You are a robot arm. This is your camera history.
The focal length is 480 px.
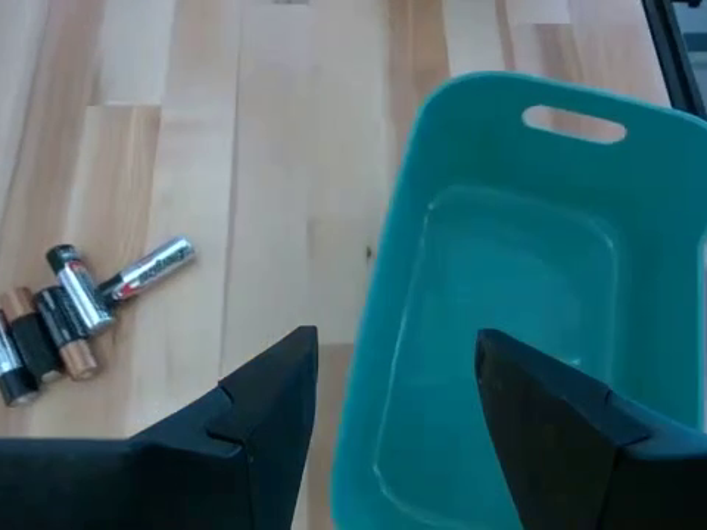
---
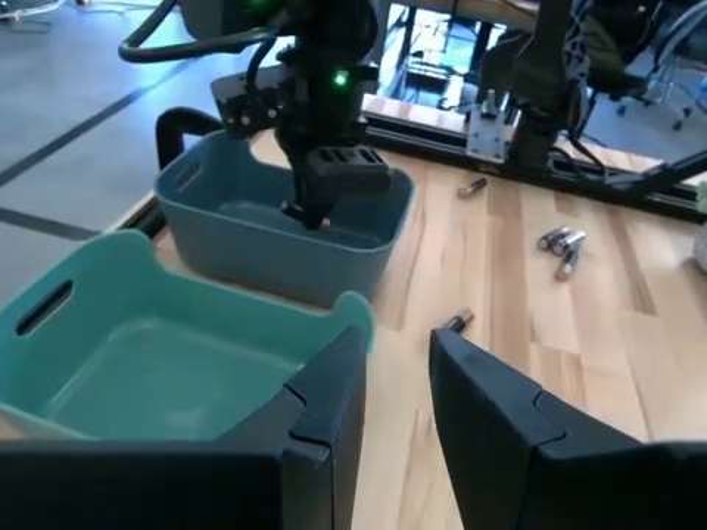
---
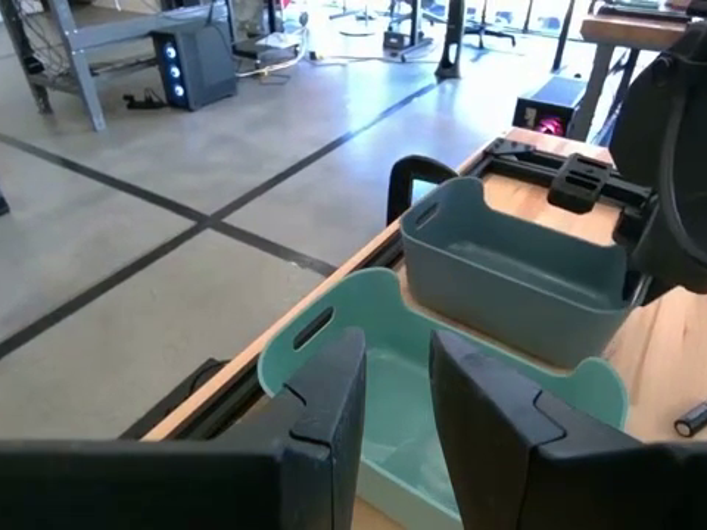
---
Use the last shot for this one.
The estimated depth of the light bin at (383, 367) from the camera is 0.39 m.
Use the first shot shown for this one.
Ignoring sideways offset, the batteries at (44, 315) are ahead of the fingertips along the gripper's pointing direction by 0.11 m.
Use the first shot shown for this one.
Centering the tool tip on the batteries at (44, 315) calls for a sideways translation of 0.16 m to the left.
